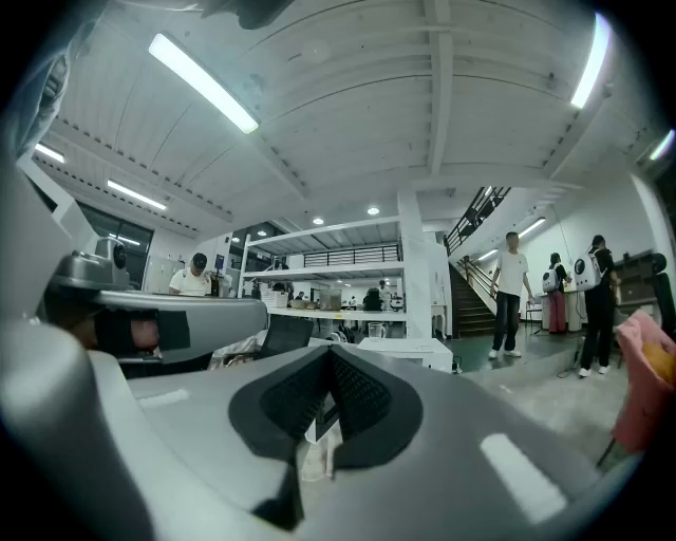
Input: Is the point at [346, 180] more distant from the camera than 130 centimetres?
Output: yes
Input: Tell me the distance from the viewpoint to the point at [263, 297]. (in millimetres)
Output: 2057 millimetres
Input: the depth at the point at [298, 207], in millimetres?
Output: 2489 millimetres
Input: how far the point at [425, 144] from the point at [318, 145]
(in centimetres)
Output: 125.6 centimetres
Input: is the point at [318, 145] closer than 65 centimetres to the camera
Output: no
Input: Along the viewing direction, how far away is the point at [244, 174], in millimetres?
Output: 1961 millimetres
